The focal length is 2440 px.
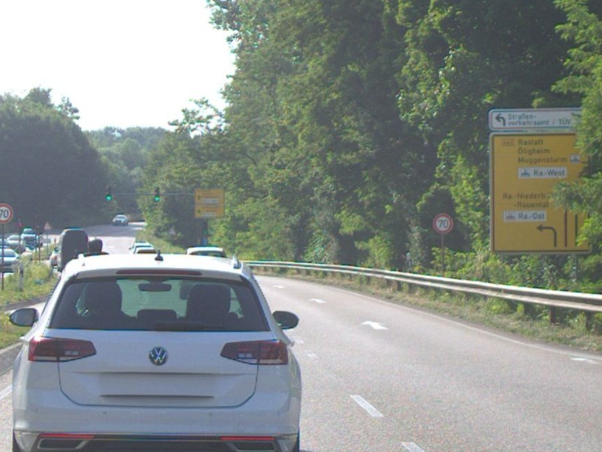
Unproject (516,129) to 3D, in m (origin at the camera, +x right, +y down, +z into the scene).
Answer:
(5.36, -2.38, 61.09)

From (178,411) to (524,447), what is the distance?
5.45 m

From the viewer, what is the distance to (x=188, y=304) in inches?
538

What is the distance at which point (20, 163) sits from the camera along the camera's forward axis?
245 feet

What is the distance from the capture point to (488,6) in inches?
2829

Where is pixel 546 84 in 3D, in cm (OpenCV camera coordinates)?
(699, -400, 7019)

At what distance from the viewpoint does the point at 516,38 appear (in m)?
72.3

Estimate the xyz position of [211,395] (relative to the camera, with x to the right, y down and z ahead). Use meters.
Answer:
(-0.50, 0.94, 13.63)

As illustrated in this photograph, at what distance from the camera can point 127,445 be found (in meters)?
13.5

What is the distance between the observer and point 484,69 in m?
70.7

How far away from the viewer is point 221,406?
539 inches

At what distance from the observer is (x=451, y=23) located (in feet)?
255

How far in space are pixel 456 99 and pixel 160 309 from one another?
191 feet

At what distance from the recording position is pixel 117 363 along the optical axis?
1361cm
